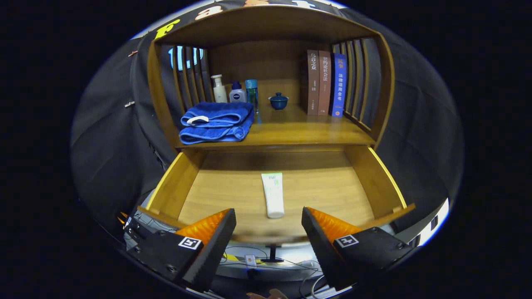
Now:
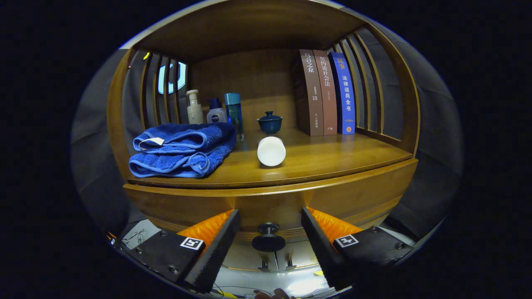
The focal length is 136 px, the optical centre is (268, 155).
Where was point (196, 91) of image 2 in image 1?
[220, 76]
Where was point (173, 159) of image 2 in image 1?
[219, 131]
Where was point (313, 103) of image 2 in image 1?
[312, 92]
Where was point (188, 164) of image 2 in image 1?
[231, 133]
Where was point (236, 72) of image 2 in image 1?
[252, 57]
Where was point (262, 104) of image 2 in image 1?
[273, 85]
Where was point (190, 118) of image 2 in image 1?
[217, 96]
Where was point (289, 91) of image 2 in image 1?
[296, 76]
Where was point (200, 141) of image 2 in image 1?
[236, 119]
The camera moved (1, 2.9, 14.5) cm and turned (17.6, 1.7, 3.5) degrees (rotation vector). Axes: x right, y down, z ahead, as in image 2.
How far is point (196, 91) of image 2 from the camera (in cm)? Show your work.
Match in image 1: (220, 76)
Lens distortion: too large to triangulate
Depth ≈ 31.5 cm
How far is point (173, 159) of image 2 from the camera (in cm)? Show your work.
Match in image 1: (219, 131)
Lens distortion: too large to triangulate
Depth ≈ 15.8 cm
